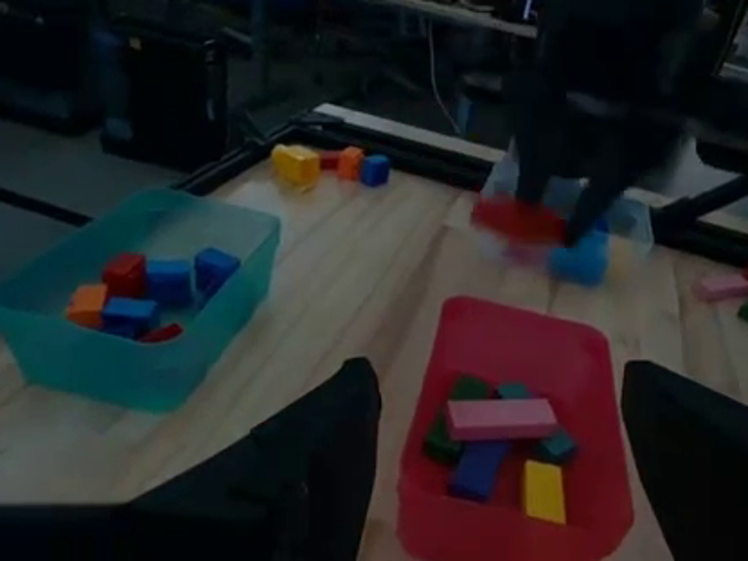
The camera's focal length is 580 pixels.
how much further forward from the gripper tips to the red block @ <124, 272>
32.2 centimetres
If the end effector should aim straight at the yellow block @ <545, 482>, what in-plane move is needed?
right: 4.7 centimetres / down: 18.9 centimetres
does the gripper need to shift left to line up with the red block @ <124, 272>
yes
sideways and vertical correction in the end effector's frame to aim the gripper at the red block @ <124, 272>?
left: 26.3 centimetres / down: 8.3 centimetres
